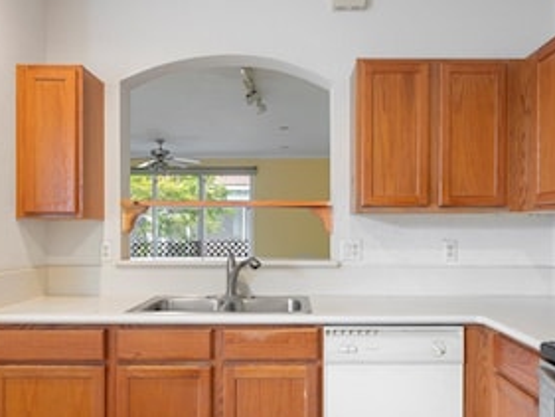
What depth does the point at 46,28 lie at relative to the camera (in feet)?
9.95

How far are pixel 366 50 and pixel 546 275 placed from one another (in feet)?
5.12

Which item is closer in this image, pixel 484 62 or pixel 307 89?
pixel 484 62

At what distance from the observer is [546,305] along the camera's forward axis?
2.60 m

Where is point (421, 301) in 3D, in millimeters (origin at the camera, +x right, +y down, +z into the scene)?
(733, 474, 2744)

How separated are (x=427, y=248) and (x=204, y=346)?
1.35 meters

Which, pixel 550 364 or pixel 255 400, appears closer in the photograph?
pixel 550 364

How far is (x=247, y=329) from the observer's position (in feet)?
7.60

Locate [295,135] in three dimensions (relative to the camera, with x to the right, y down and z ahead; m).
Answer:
(0.27, -1.04, 7.98)

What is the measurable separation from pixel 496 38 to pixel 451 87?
634 millimetres

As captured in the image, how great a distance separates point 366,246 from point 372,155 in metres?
0.57

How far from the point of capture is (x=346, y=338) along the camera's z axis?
2.31 m

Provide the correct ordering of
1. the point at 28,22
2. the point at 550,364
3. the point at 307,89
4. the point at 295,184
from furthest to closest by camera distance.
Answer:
the point at 295,184 → the point at 307,89 → the point at 28,22 → the point at 550,364

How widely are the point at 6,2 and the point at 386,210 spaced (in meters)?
2.04

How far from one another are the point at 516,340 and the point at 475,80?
49.9 inches

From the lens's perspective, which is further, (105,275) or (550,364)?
(105,275)

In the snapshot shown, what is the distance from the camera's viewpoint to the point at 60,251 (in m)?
2.97

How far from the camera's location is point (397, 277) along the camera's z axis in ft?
9.68

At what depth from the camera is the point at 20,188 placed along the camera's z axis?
8.70ft

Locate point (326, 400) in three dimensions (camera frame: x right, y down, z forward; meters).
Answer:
(0.21, 0.82, 2.30)

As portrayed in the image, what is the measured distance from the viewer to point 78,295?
296 cm

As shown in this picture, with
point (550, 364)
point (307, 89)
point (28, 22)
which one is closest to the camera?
point (550, 364)

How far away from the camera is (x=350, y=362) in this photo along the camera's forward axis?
7.58 feet
